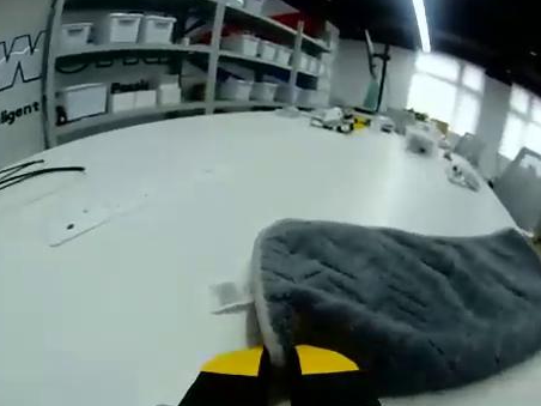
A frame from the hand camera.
Operator: What distance is the spot at x=415, y=149 from the camera at? Roughly is fine.
Robot: About 0.9 metres
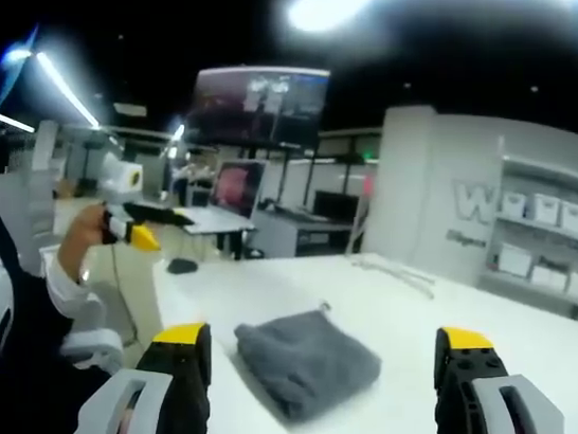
Operator: What distance is the spot at x=431, y=199 from the camera at? Roughly is fine.
Robot: About 2.7 metres
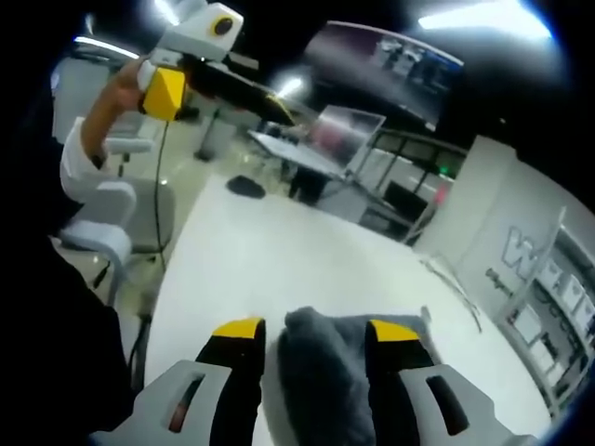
Operator: What distance is the spot at x=402, y=182 from the camera at? Roughly is fine.
Robot: About 4.1 metres
